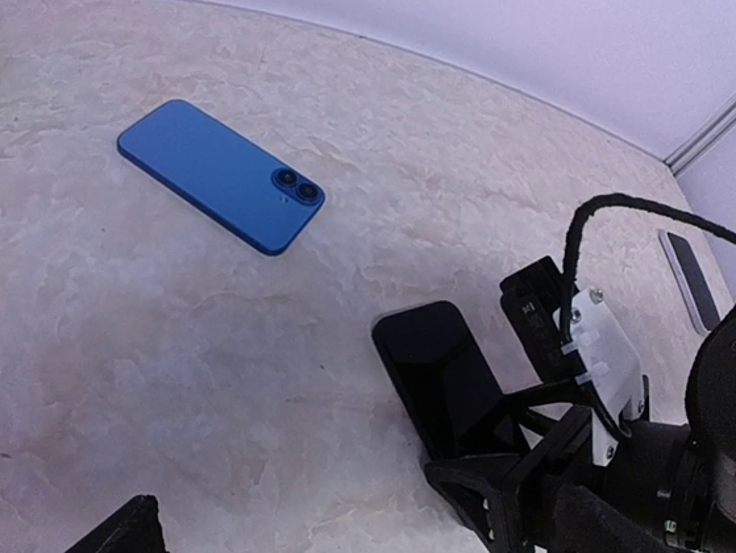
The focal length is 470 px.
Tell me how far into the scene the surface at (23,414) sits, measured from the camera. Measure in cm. 18.3cm or so.
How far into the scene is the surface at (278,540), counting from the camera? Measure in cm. Roughly 20.6cm.
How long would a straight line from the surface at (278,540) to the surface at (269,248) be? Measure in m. approx 0.172m
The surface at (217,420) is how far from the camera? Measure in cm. Estimated at 22.7cm.
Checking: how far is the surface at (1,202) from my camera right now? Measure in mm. The depth is 231mm.
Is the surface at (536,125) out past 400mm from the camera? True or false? True.
